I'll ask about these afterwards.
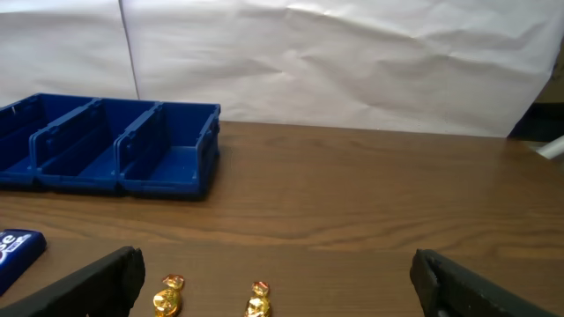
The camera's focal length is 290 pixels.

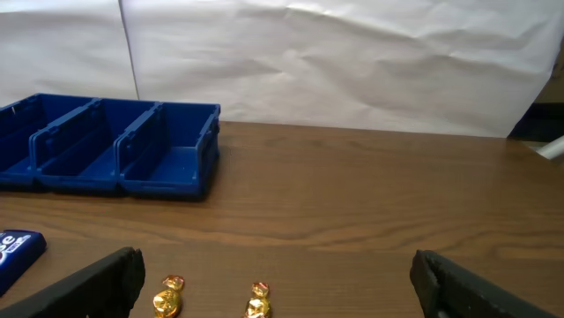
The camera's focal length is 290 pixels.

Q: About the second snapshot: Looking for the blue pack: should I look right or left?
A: left
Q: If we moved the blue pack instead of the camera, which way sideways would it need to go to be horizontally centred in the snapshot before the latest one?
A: right
